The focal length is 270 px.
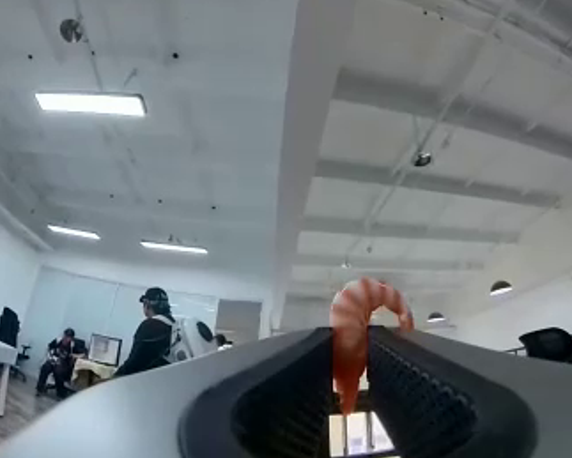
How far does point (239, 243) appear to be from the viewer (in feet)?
20.870

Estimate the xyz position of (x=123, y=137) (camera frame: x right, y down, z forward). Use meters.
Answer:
(-2.468, -1.292, 3.703)

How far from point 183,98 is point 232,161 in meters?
1.219

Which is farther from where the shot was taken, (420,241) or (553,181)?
(420,241)

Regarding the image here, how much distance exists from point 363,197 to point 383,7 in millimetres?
3119

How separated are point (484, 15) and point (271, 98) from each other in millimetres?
2349

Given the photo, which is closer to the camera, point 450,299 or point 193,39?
point 193,39

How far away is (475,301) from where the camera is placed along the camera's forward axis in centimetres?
636.2

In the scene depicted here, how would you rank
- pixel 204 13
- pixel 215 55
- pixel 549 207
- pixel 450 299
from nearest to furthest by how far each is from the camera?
pixel 204 13 → pixel 215 55 → pixel 549 207 → pixel 450 299

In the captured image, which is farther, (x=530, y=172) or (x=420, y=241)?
(x=420, y=241)

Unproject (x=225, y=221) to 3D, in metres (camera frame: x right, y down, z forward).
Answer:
(-1.253, -0.139, 5.653)

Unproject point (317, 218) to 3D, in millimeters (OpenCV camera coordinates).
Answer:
(619, -207, 5261)

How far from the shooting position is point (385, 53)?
221.6 centimetres

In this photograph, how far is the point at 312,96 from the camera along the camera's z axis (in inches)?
43.77

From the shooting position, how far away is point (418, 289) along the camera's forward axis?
7.142 metres

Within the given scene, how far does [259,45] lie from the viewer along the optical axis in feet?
7.708

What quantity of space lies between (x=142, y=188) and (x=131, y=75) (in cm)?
248.0

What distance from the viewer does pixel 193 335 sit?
1941 millimetres

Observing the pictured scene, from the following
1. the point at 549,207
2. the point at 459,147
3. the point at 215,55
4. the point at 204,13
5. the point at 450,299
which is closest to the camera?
the point at 204,13

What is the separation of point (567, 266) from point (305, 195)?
6554 mm

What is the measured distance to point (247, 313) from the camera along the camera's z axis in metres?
5.868

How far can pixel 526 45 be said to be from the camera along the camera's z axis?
1511 mm

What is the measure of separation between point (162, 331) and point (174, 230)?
4644 mm
